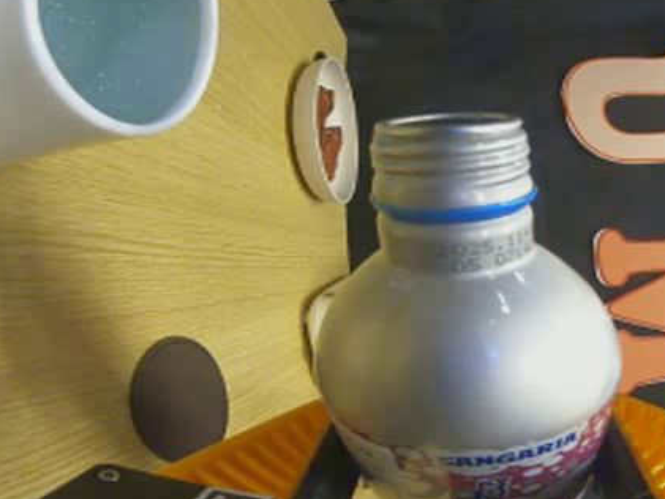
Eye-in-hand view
From this vantage point, how far off is the bottle at pixel [466, 351] (centimetres)?
Answer: 8.7 centimetres
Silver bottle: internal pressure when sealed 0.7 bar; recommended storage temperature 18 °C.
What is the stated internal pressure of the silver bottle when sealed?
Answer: 0.7 bar
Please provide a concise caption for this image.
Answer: An uncapped silver Sangaria bottle is seen close up before a wood-grain surface and a black backdrop with large lettering.
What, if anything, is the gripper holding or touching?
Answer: A silver metal bottle without a cap appears to be held between the dark and orange parts at the bottom of the view.
Need to know if the spot at [70, 420] is further from the camera than the spot at [593, 428]. Write 1 for yes and 0 for no.
Answer: 1
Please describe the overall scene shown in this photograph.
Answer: An open silver bottle with a blue ring around its neck stands out in the foreground, above dark and orange parts at the bottom edge. Behind it is a light wood-grain surface with a white container of bluish appearance inside at the upper left, a dark round spot, and a pale dish holding reddish-brown pieces. On the right is a black background bearing large orange and peach-coloured letter shapes.
